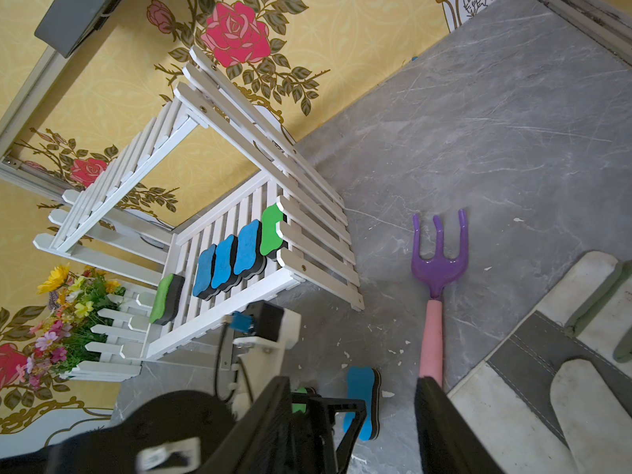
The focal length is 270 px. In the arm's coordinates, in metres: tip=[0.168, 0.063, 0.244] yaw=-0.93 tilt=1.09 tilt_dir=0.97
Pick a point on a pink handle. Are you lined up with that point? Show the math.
Pink handle: at (432, 361)
Spot straight below the gripper: (470, 402)
Error right in the image ≈ -0.029 m
Error up in the image ≈ 0.037 m
Image right, in the arm's axes = (cos(yaw), sin(yaw)) = (cos(-0.93), sin(-0.93)) = (0.598, -0.802)
Image up, in the arm's axes = (-sin(yaw), cos(yaw)) = (0.802, 0.598)
Move = error right × image right + error up × image up = -0.029 × (0.598, -0.802) + 0.037 × (0.802, 0.598) = (0.012, 0.045) m
Target = tip + move = (0.168, 0.063) + (0.012, 0.045) = (0.180, 0.108) m
Length of the move = √(0.012² + 0.045²) = 0.047 m
Lined up (within 0.02 m)? 0.047 ≥ 0.02, so no
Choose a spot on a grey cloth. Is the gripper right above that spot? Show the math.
Grey cloth: at (527, 361)
Spot straight below the gripper: (470, 402)
Error right in the image ≈ 0.060 m
Error up in the image ≈ 0.033 m
Image right, in the arm's axes = (cos(yaw), sin(yaw)) = (cos(-0.93), sin(-0.93)) = (0.598, -0.802)
Image up, in the arm's axes = (-sin(yaw), cos(yaw)) = (0.802, 0.598)
Move = error right × image right + error up × image up = 0.060 × (0.598, -0.802) + 0.033 × (0.802, 0.598) = (0.062, -0.028) m
Target = tip + move = (0.168, 0.063) + (0.062, -0.028) = (0.230, 0.035) m
Length of the move = √(0.062² + (-0.028)²) = 0.068 m
Lined up (within 0.02 m)? 0.068 ≥ 0.02, so no
